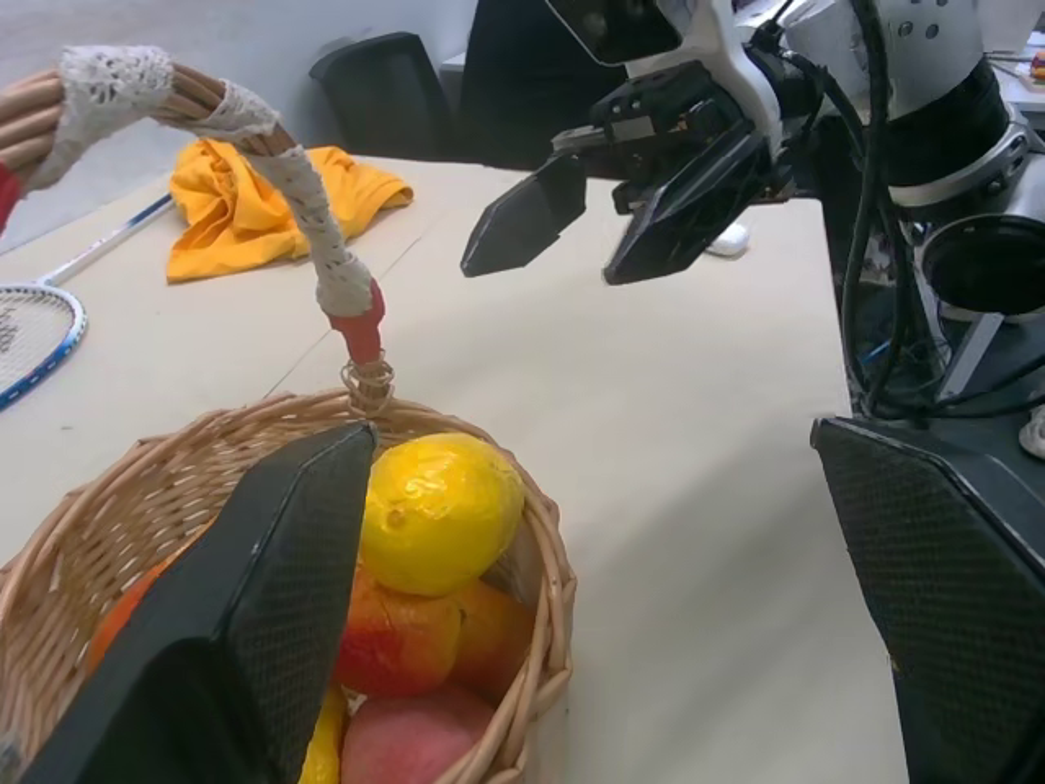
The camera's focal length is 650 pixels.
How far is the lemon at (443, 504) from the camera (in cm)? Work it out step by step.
True size: about 5.9 cm
Endpoints: (431, 595), (454, 433)
Size in the image = sqrt((454 - 431)^2 + (595 - 433)^2) = 164 px
Distance from the camera = focal length * true size / size in the image = 650 * 5.9 / 164 = 23.4 cm
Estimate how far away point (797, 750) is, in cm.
26.9
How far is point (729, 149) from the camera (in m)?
0.206
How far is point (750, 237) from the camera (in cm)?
64.1
